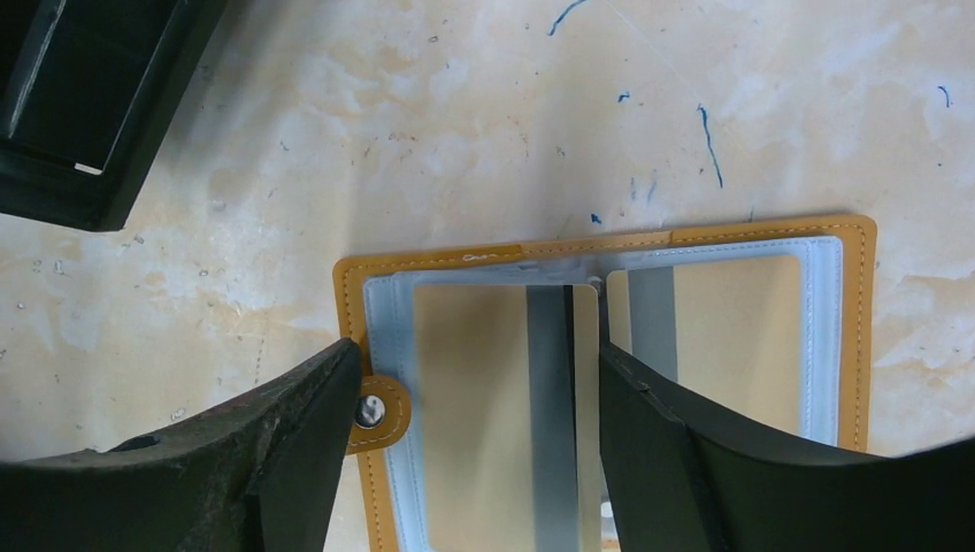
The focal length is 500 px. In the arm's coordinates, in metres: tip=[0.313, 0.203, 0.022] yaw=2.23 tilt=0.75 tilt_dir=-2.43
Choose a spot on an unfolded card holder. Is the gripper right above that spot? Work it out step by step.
Unfolded card holder: pixel (713, 334)
Where the gripper would land: (474, 347)
Gap right in the picture ≈ 0.072 m
Gap up in the picture ≈ 0.003 m
Picture right, in the arm's axes = (cos(yaw), sin(yaw)) = (cos(2.23), sin(2.23)) = (-0.612, 0.790)
Picture up, in the arm's axes = (-sin(yaw), cos(yaw)) = (-0.790, -0.612)
Move = gap right * picture right + gap up * picture up = 0.072 * (-0.612, 0.790) + 0.003 * (-0.790, -0.612) = (-0.046, 0.055) m
Goal = tip + move = (0.313, 0.203) + (-0.046, 0.055) = (0.267, 0.258) m
Distance to move = sqrt((-0.046)^2 + 0.055^2) = 0.072 m
Lined up (within 0.02 m)? 0.072 >= 0.02, so no
